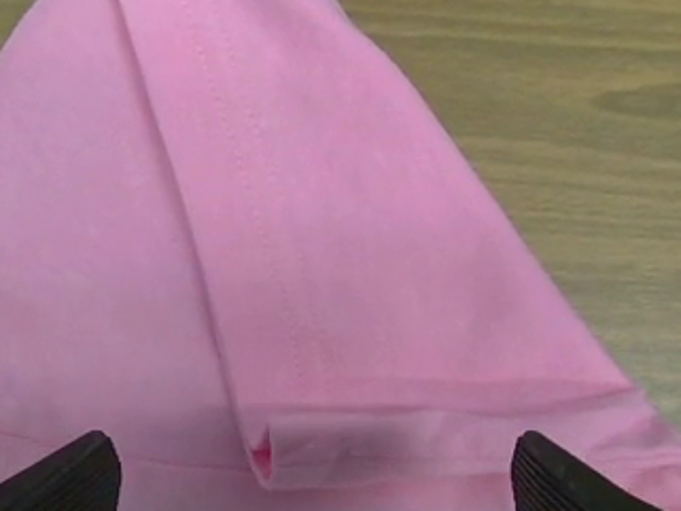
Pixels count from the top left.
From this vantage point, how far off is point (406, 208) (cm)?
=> 20.1 cm
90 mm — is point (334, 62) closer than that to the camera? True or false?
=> false
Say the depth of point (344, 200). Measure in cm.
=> 19.9 cm
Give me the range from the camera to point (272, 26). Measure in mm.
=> 199 mm
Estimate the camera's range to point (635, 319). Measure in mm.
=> 207 mm
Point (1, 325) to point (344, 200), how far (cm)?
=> 8.3 cm
